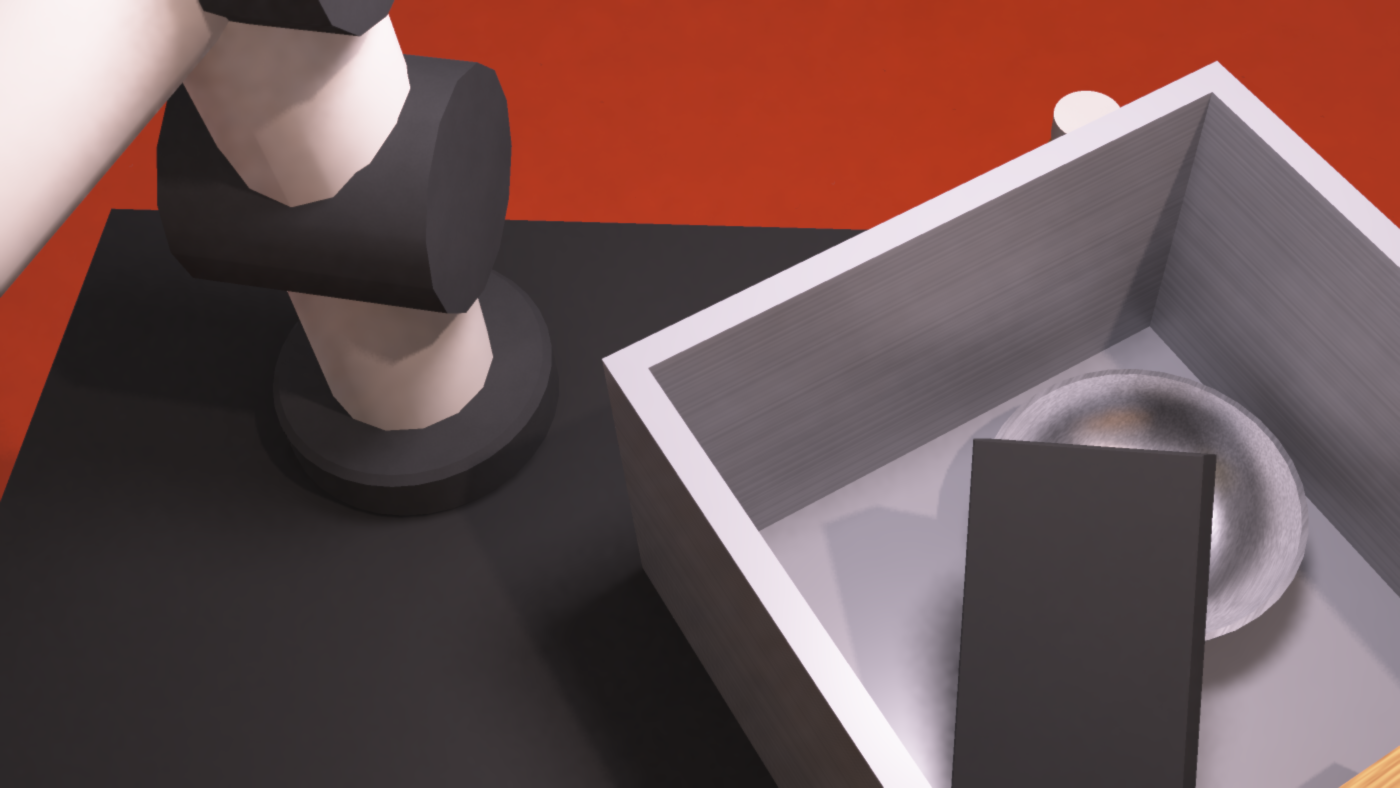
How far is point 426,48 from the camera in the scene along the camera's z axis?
191.9cm

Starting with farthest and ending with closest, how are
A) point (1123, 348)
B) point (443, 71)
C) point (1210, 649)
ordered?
point (1123, 348)
point (1210, 649)
point (443, 71)

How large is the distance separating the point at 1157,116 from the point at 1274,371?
14.1cm

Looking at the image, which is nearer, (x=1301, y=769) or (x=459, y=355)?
(x=1301, y=769)

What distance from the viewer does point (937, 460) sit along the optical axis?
2.637 ft

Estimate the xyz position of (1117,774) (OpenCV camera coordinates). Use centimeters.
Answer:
(16.0, 14.6, 63.3)

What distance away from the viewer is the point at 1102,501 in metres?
0.638

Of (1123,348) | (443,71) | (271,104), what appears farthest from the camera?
(1123,348)

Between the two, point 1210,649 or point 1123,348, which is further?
point 1123,348

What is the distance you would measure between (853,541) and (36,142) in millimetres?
408

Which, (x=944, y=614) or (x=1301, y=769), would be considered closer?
(x=1301, y=769)

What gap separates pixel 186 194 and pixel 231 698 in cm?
24.0

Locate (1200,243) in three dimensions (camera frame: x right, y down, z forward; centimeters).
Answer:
(23.1, -7.0, 76.4)

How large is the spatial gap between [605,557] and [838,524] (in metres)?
0.112

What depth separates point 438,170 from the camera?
2.139ft

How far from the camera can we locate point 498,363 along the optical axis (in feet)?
2.671

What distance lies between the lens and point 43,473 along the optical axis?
0.837 meters

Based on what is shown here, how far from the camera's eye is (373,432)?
2.610 feet

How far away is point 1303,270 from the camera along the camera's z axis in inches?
27.63

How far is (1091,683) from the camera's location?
25.12 inches

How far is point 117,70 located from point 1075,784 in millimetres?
434

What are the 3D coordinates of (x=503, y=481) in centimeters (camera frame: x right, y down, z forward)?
(-9.6, 4.3, 81.0)

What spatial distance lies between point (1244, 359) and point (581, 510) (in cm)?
32.3
